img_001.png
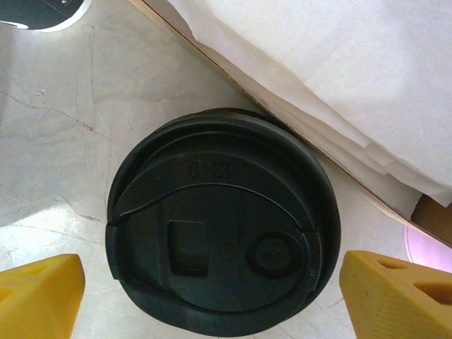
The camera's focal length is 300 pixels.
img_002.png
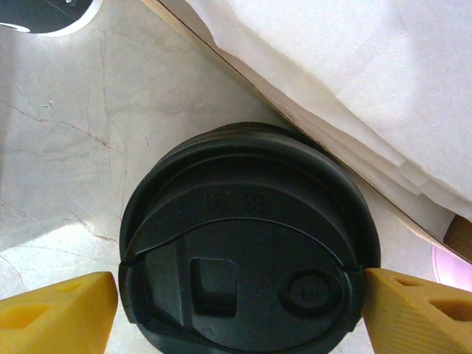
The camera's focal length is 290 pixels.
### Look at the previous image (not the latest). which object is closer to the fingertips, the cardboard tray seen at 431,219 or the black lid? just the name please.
black lid

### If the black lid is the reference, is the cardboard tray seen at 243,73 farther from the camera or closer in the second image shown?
farther

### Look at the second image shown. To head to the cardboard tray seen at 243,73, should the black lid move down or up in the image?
up

